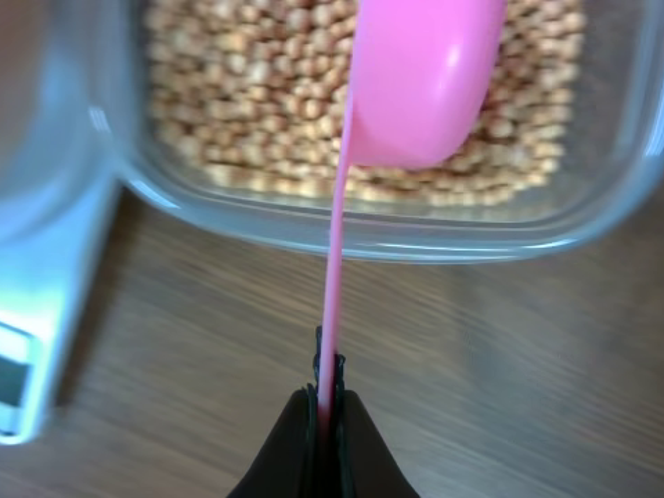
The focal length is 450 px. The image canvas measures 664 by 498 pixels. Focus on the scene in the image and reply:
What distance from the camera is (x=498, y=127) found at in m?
0.18

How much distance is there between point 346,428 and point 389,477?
0.01 meters

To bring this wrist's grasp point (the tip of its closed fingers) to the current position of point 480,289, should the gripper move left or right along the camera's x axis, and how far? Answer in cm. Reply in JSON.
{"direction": "right", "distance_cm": 6.8}

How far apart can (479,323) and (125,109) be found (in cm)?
17.3

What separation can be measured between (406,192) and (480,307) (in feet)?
0.21

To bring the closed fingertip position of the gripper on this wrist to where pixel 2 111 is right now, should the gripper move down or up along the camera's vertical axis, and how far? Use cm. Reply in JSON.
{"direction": "up", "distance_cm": 7.5}

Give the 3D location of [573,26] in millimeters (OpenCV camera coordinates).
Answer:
(95, -88, 176)

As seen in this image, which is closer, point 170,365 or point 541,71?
point 541,71

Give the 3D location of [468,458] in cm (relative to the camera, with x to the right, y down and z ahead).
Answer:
(6.6, 10.1, 21.5)

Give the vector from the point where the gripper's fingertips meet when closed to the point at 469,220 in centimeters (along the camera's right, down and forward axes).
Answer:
(5.7, -4.6, 8.8)

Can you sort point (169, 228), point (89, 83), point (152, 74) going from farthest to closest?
1. point (169, 228)
2. point (152, 74)
3. point (89, 83)

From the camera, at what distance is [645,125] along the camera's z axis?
7.38 inches

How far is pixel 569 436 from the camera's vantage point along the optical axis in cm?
21.4

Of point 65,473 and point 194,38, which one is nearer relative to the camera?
point 194,38

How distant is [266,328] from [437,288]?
0.261ft

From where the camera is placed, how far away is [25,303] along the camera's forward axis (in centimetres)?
17.8

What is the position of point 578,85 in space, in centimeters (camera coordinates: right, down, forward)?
(10.1, -6.7, 18.3)

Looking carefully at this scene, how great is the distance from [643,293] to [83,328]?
0.26 meters

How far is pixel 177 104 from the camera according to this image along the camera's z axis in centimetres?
18.0

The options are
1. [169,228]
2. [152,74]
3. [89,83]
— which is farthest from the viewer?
[169,228]

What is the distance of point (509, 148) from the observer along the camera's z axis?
0.18m

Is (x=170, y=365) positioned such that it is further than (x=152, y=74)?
Yes

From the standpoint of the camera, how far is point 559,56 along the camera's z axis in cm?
17.9

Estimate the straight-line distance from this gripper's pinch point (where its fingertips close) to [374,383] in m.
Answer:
0.12

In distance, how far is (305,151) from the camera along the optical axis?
0.18 meters

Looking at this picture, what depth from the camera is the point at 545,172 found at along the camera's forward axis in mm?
185

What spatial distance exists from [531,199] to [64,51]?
0.597ft
